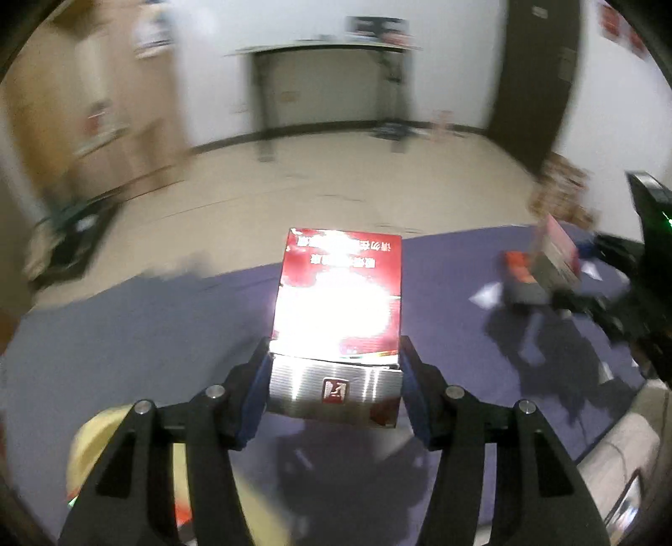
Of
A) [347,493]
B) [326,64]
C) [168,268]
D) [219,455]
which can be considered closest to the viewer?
[219,455]

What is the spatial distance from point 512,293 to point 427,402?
0.338 metres

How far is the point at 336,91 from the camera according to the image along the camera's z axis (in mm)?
1522

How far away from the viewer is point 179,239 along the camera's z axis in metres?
1.047

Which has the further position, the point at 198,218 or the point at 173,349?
the point at 198,218

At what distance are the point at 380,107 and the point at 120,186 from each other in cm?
197.6

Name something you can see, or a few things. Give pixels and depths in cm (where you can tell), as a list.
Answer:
- purple table [126,336]: 25.7 cm
- red carton [555,252]

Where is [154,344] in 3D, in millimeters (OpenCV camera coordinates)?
(-215, 83, 251)

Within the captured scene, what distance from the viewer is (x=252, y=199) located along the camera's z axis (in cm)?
121.0

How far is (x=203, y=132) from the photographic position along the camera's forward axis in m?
1.515

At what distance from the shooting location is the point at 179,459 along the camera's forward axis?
16.9cm

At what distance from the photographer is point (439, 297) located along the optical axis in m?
0.312

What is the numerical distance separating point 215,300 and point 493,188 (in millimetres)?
1723

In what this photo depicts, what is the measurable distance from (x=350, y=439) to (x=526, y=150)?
7.779 ft

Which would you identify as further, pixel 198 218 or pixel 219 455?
pixel 198 218

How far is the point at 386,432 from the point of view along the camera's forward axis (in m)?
0.225

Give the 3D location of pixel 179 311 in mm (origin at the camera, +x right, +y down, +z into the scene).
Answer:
(-184, 44, 272)

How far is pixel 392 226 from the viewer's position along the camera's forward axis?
1107 millimetres
